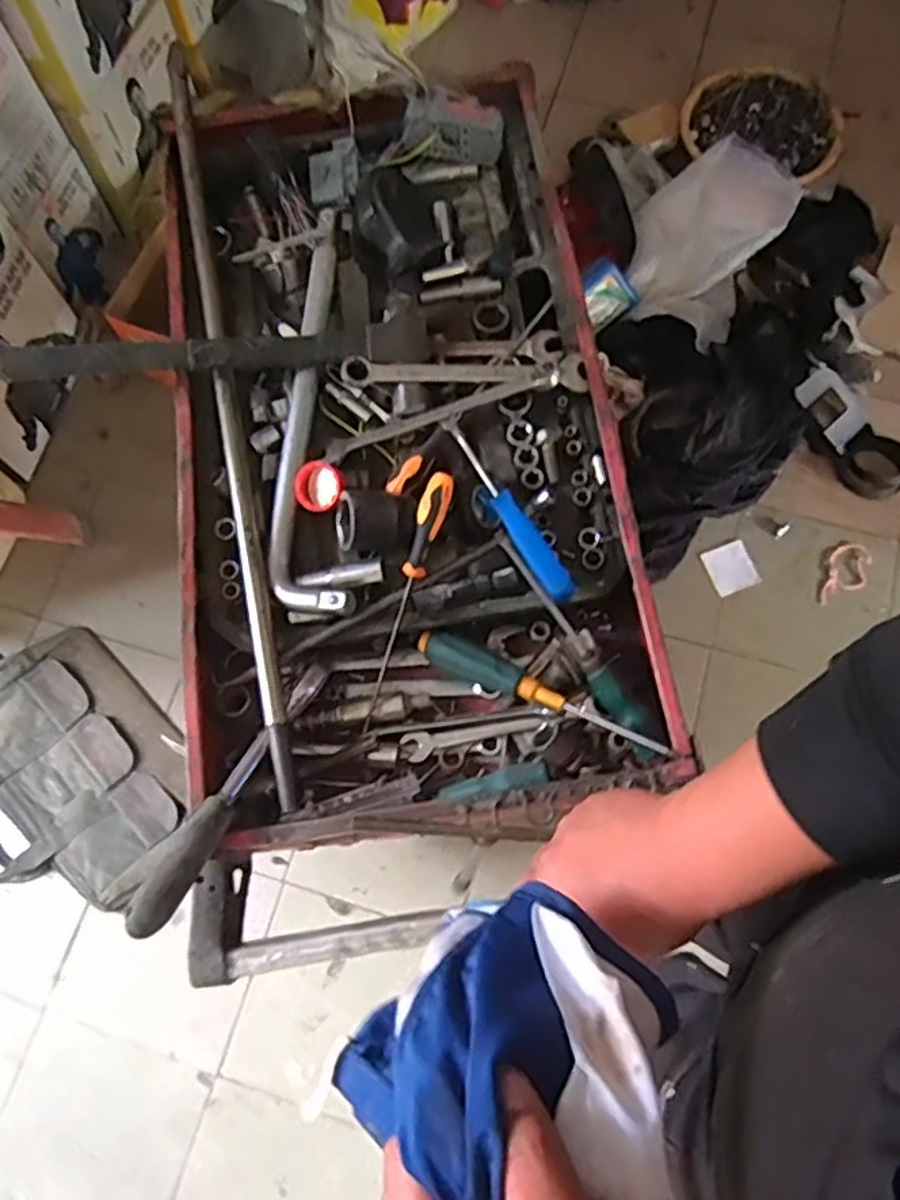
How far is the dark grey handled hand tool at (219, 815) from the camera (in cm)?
59.7
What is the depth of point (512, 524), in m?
0.643
